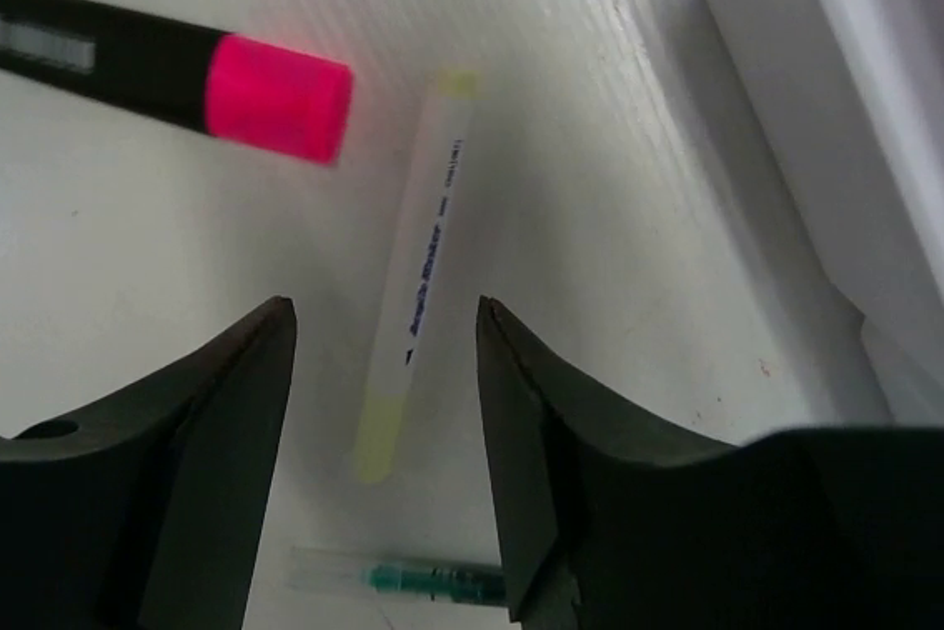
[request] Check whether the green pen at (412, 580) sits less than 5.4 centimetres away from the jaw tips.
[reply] no
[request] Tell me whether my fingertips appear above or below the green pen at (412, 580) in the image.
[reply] In the image, the fingertips are above the green pen at (412, 580).
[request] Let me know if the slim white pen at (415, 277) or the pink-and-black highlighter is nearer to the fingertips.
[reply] The answer is the slim white pen.
